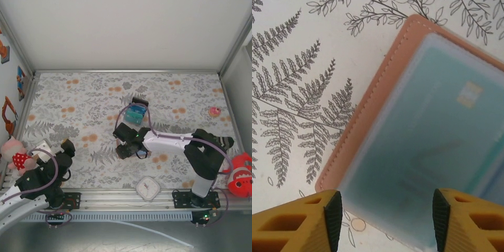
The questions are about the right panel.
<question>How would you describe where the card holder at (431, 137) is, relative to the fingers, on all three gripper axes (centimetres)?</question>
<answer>It's 2.1 centimetres to the right, 1.8 centimetres up and 2.2 centimetres forward.</answer>
